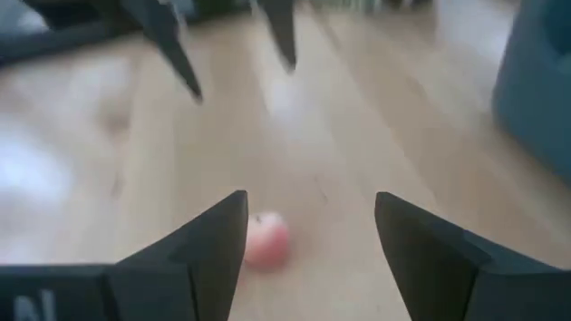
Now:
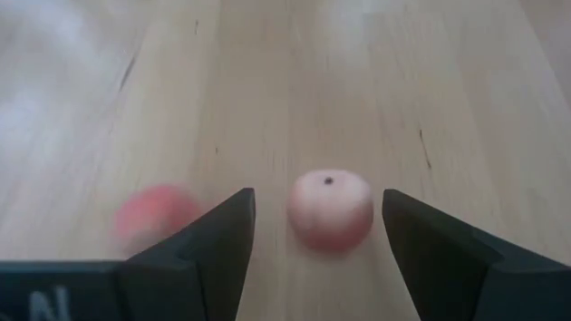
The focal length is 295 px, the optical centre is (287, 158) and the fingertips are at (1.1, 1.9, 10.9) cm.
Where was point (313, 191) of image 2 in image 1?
[251, 228]
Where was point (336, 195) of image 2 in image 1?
[264, 228]
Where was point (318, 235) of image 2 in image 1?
[257, 260]
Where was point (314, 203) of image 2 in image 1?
[252, 236]
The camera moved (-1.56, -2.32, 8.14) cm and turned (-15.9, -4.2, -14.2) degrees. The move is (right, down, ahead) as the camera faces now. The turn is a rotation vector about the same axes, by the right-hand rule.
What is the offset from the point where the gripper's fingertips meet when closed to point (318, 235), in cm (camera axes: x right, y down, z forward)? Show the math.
Same point in image 1: (257, 260)
Lens distortion: small
Corrected for the turn = (257, 260) rotated by (15.9, 4.2, 14.2) degrees = (267, 168)
Parallax in y = 168 − 235 = -67 px
Pixels from centre = 168 − 158 = 10 px
Depth = (focal length × move down − pixels from centre × move ahead) ÷ parallax = (295 × (-2.32) − 10 × 8.14) ÷ (-67) = (-684.4 − 81.4) ÷ (-67) = -765.8 ÷ (-67) = 11.4 cm
Right of the camera = (x − centre x) × depth ÷ focal length = (318 − 287) × 11.4 ÷ 295 = 1.2 cm
Down from the camera = (y − centre y) × depth ÷ focal length = (235 − 158) × 11.4 ÷ 295 = 3.0 cm
Offset = (right, down, depth) − fingertips = (1.2, 3.0, 11.4) − (1.1, 1.9, 10.9) = (0.1, 1.1, 0.5) cm
Between the fingers? maybe
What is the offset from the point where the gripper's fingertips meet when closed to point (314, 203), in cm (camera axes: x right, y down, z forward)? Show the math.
Same point in image 1: (252, 236)
Lens distortion: small
Corrected for the turn = (252, 236) rotated by (15.9, 4.2, 14.2) degrees = (267, 145)
Parallax in y = 145 − 203 = -58 px
Pixels from centre = 145 − 158 = -13 px
Depth = (focal length × move down − pixels from centre × move ahead) ÷ parallax = (295 × (-2.32) − (-13) × 8.14) ÷ (-58) = (-684.4 − (-105.82)) ÷ (-58) = -578.58 ÷ (-58) = 10.0 cm
Right of the camera = (x − centre x) × depth ÷ focal length = (314 − 287) × 10.0 ÷ 295 = 0.9 cm
Down from the camera = (y − centre y) × depth ÷ focal length = (203 − 158) × 10.0 ÷ 295 = 1.5 cm
Offset = (right, down, depth) − fingertips = (0.9, 1.5, 10.0) − (1.1, 1.9, 10.9) = (-0.2, -0.4, -0.9) cm
Between the fingers? yes
